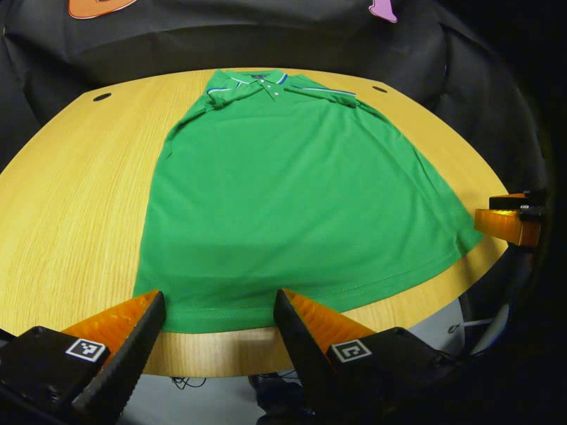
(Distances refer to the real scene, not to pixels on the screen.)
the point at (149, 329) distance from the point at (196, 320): 1.6 inches.
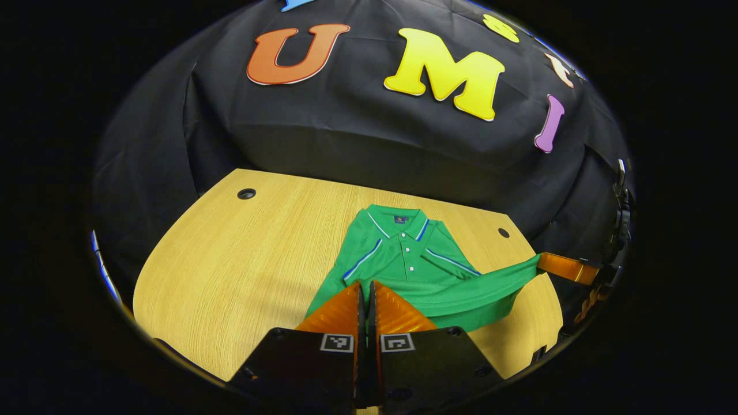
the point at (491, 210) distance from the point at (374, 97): 24.5 inches.
